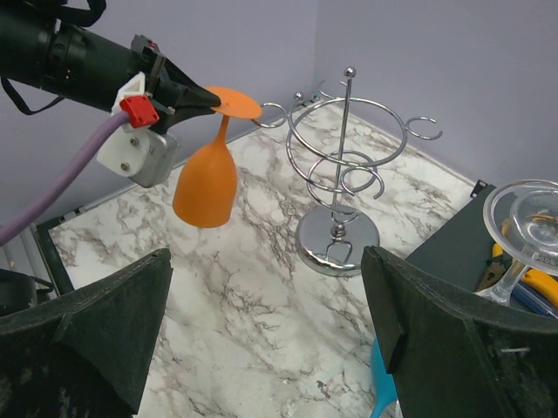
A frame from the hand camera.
- Compute the depth of the spot at pixel 356,306 in camera coordinates.
- Approximately 522 mm.
- If you measured from the camera, would the spot at pixel 51,193 or the spot at pixel 380,138 be closer?
- The spot at pixel 51,193.
- Are the camera and the spot at pixel 92,191 separated by more than 400 mm?
- Yep.
